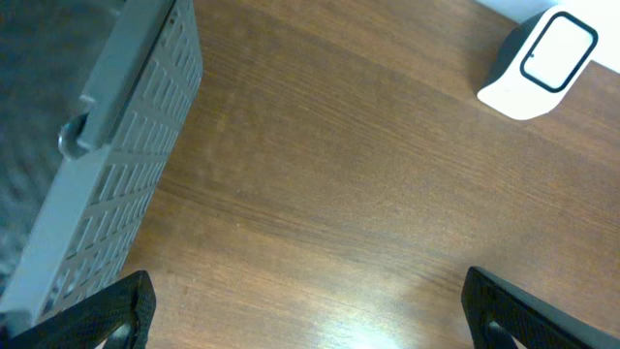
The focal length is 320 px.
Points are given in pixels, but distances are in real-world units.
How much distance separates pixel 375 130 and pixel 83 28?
1.254 ft

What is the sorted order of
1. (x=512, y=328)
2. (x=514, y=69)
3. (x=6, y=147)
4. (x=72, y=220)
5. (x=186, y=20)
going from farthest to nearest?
1. (x=514, y=69)
2. (x=6, y=147)
3. (x=186, y=20)
4. (x=72, y=220)
5. (x=512, y=328)

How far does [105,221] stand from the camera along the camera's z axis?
231 mm

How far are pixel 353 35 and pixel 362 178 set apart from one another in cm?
20.3

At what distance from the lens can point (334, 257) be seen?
441 mm

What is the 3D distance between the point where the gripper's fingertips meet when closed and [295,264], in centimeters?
34.9

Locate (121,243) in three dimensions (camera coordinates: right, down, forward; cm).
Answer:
(-18.6, 6.7, 30.6)

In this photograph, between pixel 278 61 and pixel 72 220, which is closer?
pixel 72 220

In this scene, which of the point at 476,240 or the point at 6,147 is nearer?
the point at 6,147

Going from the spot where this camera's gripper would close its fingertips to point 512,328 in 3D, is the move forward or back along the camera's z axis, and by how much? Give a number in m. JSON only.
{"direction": "back", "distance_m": 0.025}

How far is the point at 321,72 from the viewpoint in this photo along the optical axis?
0.436 m

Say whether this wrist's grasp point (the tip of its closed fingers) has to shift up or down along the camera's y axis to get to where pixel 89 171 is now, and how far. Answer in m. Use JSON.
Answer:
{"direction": "up", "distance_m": 0.036}

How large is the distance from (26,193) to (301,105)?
1.127ft

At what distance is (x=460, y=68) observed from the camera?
1.532ft

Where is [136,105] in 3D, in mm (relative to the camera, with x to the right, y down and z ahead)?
(-110, -44, 196)

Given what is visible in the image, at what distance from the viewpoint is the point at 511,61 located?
40.9cm

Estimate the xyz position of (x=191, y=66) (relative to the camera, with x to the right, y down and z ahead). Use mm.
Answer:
(-116, -106, 303)

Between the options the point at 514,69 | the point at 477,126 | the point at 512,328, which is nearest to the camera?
the point at 512,328

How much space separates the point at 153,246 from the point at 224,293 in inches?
4.34

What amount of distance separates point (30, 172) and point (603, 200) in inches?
32.00

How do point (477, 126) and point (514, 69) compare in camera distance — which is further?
point (477, 126)

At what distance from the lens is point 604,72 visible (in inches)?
19.85

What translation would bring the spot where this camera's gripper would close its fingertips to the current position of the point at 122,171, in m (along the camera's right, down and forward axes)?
(-0.134, -0.037, 0.128)

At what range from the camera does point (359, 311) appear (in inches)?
17.60

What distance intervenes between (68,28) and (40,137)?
0.130 metres

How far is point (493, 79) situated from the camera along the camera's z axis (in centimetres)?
43.8

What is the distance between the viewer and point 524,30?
42.0cm
